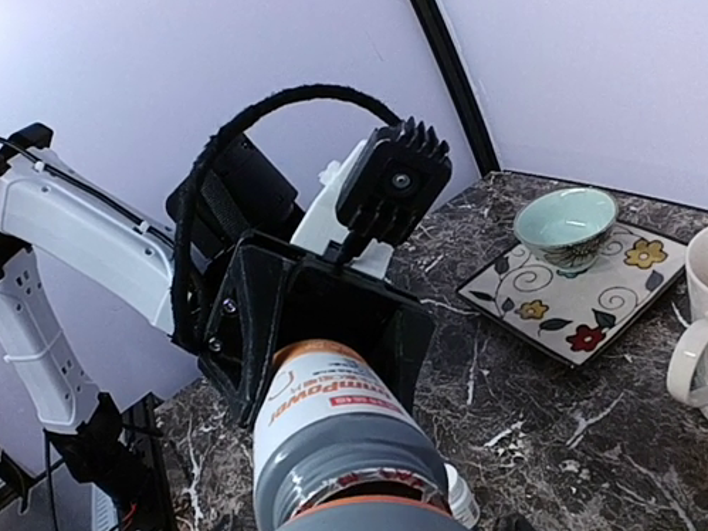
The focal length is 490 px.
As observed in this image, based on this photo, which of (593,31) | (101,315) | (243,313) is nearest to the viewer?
(243,313)

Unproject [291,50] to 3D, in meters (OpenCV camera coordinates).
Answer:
(-0.097, -0.331, 0.698)

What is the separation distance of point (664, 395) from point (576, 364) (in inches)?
3.33

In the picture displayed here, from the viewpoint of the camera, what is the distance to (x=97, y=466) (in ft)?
1.503

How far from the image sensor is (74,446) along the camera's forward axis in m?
0.433

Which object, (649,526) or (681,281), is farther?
(681,281)

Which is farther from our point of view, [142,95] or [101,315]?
[101,315]

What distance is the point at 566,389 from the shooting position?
0.395 m

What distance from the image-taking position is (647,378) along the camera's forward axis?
35.9 centimetres

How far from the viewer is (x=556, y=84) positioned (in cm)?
64.2

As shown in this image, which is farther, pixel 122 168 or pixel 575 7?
pixel 122 168

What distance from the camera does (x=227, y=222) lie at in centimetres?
28.9

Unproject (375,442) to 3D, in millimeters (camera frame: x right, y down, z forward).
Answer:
(5, 42, 109)

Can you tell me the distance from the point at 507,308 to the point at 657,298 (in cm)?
16.2

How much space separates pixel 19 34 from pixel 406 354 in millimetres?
678

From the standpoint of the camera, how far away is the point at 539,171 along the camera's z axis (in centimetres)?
79.0

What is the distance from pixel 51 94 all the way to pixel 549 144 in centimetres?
75.1

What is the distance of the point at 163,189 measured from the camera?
0.663m

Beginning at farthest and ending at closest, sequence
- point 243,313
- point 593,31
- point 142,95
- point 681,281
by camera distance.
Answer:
point 142,95, point 593,31, point 681,281, point 243,313

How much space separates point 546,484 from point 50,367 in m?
0.455

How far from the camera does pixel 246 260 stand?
0.203 meters

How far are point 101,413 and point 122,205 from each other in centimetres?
26.3

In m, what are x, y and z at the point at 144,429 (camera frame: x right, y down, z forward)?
(-0.296, 0.225, 0.611)
